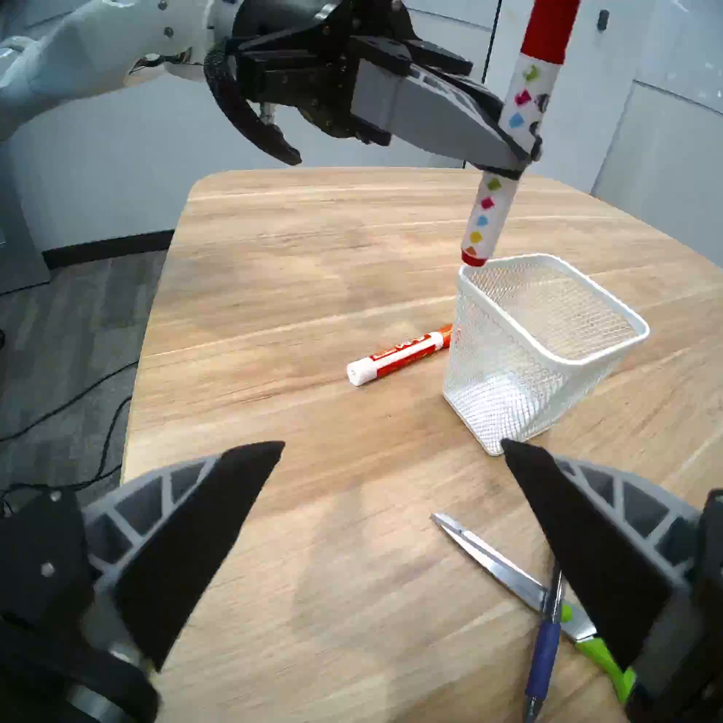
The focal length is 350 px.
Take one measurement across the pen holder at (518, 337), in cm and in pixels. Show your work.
Real size ≈ 13.3 cm
Opposite edges: (447, 400), (584, 275)
Apparent size = √((584 − 447)² + (400 − 275)²) = 185 px
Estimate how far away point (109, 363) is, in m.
1.18
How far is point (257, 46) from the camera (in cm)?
12.3
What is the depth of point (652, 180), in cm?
218.3
